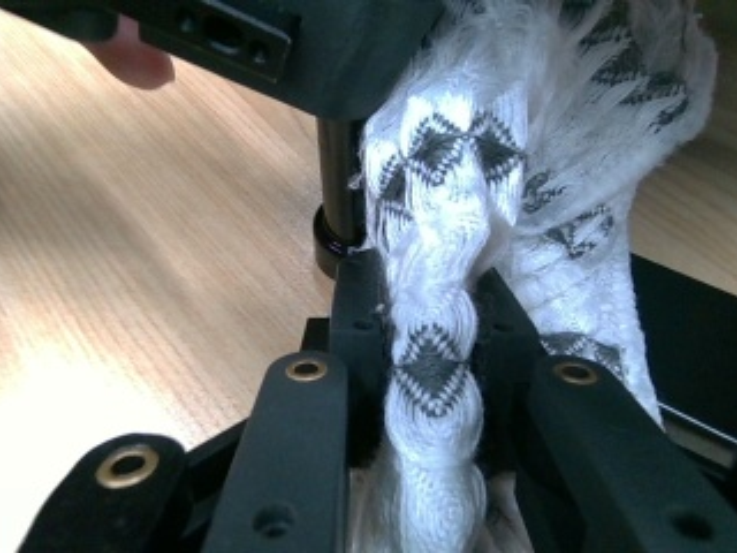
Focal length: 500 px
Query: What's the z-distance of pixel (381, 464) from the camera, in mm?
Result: 77
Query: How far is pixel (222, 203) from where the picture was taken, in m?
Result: 0.150
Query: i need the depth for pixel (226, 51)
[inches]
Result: 2.9
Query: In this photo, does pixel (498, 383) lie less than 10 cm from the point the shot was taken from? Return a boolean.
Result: true
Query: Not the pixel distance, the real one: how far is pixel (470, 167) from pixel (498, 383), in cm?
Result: 3.4
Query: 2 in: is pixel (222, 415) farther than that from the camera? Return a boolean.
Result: true
